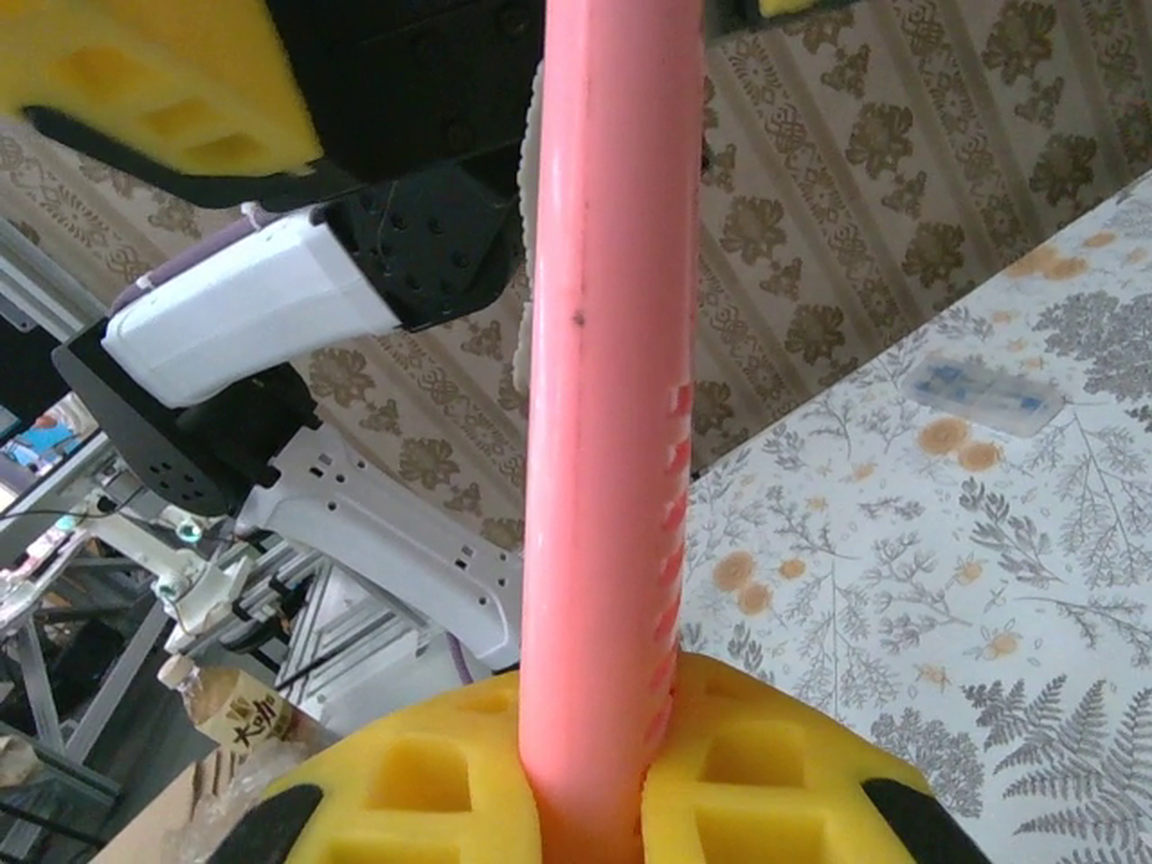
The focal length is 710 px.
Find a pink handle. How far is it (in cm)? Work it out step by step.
Position in the image: (609, 440)
Edge pixels: (531, 428), (689, 434)
Apparent size = √((689 − 531)² + (434 − 428)²) = 158 px
Physical size ≈ 1.4 cm
Depth = focal length × physical size / apparent size = 710 × 1.4 / 158 = 6.3 cm
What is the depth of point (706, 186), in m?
0.668
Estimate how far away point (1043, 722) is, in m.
0.378
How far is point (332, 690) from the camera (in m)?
0.882
